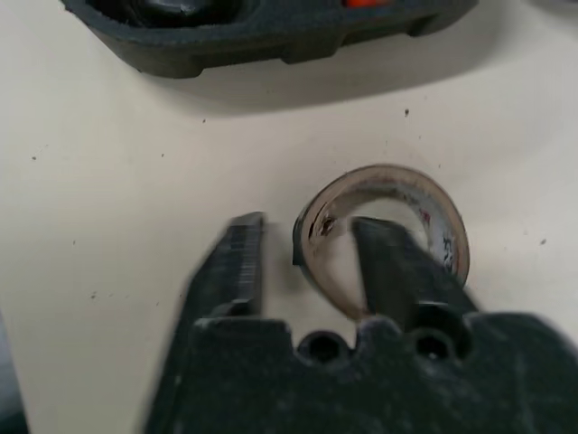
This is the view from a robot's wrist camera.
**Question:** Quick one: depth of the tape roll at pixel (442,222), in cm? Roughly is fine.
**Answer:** 12

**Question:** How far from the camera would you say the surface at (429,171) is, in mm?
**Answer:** 117

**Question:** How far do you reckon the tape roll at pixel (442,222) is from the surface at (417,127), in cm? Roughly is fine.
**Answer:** 3

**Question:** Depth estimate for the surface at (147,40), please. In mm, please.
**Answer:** 89

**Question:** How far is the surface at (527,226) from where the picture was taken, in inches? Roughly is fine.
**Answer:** 5

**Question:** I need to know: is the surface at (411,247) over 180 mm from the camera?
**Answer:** no

